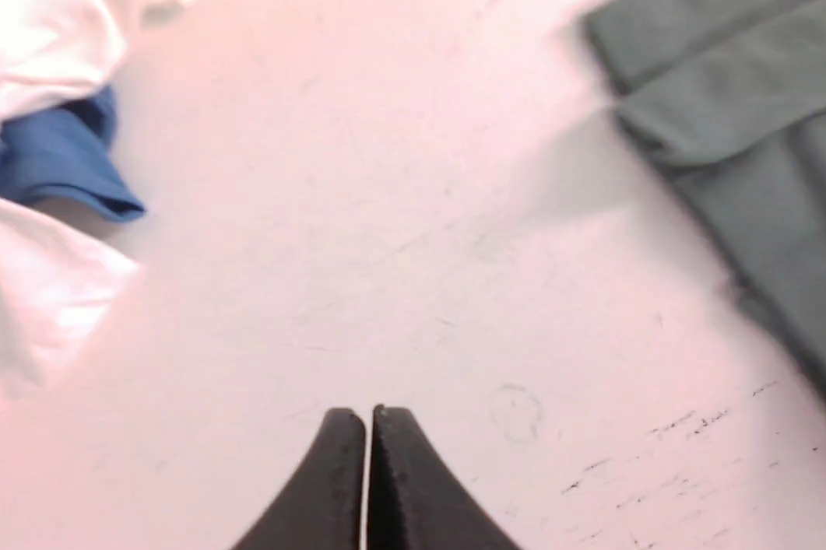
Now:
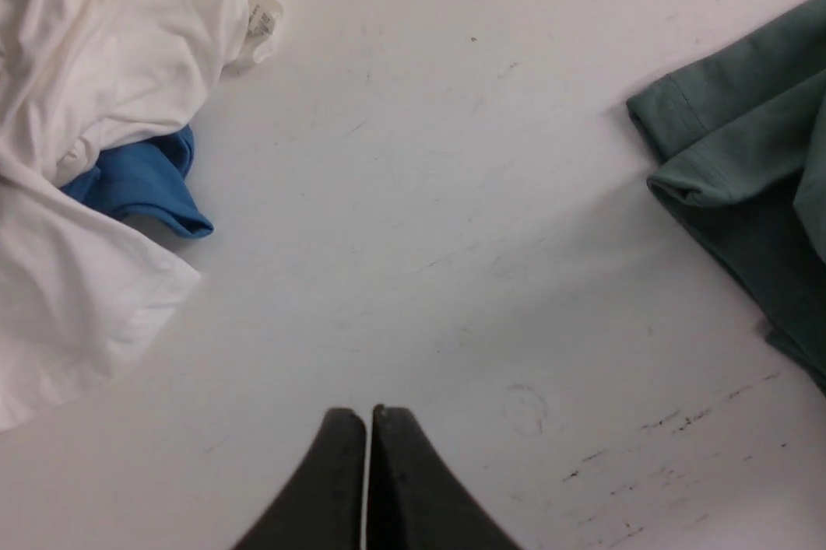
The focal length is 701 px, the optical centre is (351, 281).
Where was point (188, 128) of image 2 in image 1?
[109, 89]
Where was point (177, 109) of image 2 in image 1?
[90, 66]
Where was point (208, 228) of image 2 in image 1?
[138, 209]
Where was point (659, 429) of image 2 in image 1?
[672, 432]
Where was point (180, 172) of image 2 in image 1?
[101, 143]
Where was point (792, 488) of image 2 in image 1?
out of view
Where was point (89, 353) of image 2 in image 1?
[12, 360]
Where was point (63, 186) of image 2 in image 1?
out of view
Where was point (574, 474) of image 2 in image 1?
[573, 485]
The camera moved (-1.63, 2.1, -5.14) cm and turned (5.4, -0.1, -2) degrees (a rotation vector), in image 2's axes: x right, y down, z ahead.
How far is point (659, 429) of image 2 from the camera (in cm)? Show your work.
In image 1: (672, 432)
Lens distortion: small
With the camera's turn undone = (672, 432) rotated by (-5.4, 0.1, 2) degrees = (675, 515)
Disparity in y = 515 − 429 = 86 px
Pixels from centre = 515 − 281 = 234 px
Depth = (focal length × move down − pixels from centre × move ahead) ÷ disparity = (701 × 2.1 − 234 × (-5.14)) ÷ 86 = (1472.1 − (-1202.76)) ÷ 86 = 2674.86 ÷ 86 = 31.1 cm
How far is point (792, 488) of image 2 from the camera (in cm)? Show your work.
In image 1: out of view, so can't triangulate
Estimated depth ≈ 30.1 cm
